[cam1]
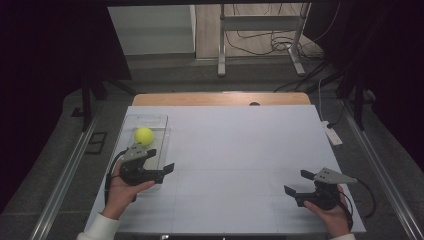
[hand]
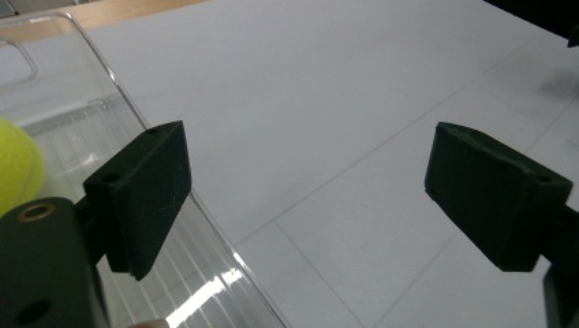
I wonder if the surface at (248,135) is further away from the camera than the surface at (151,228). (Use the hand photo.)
yep

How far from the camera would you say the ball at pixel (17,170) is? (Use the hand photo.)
approx. 16.2 cm

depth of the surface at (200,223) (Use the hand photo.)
approx. 20.1 cm

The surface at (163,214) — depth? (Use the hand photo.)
approx. 8.2 cm

